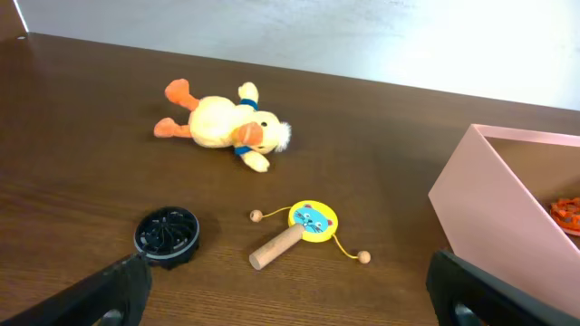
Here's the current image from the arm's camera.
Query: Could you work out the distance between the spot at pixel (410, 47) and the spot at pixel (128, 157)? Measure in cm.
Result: Close to 51.7 cm.
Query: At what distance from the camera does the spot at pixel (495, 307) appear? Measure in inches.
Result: 2.6 in, roughly.
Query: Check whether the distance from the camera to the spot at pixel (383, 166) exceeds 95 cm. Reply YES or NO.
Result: NO
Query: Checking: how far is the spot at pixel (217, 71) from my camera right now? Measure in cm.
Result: That's 54.8 cm.
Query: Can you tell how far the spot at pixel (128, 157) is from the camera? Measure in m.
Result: That's 0.340 m.
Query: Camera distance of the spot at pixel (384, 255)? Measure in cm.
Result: Estimated at 27.9 cm.
